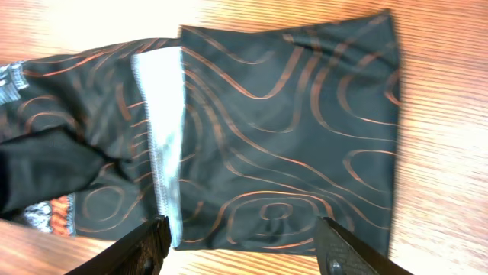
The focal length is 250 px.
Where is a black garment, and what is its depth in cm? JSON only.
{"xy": [288, 146], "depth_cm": 19.6}
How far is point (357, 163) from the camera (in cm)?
18.9
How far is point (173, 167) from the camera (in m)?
0.22
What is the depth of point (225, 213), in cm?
21.8
